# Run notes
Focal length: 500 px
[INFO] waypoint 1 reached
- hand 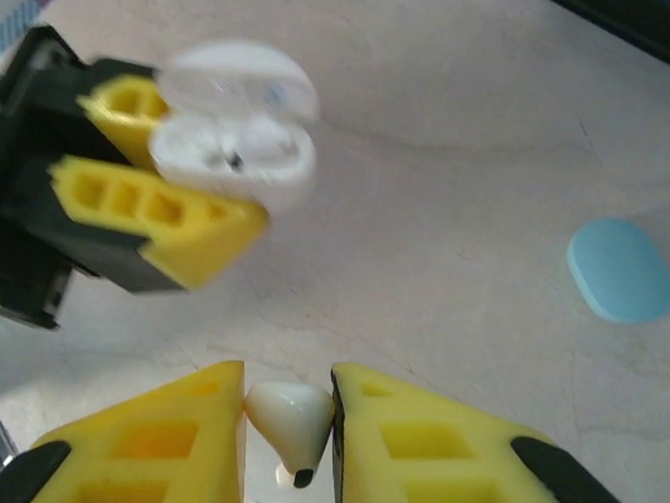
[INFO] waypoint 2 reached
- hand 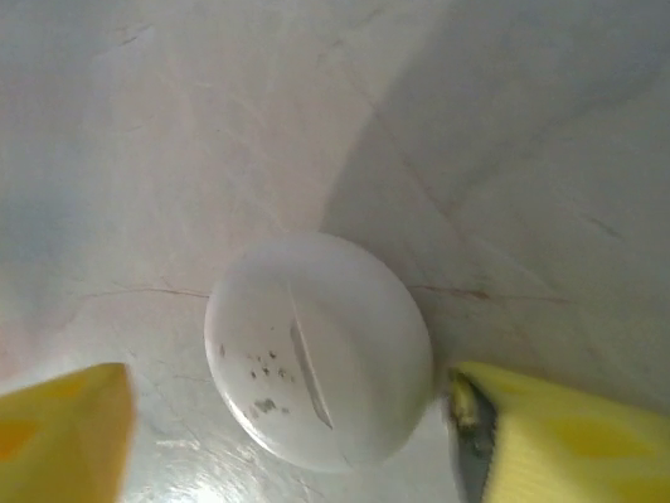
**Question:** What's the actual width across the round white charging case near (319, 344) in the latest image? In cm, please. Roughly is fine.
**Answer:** 5 cm

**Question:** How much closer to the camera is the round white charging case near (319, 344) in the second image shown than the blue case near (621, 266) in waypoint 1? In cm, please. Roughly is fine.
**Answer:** 18 cm

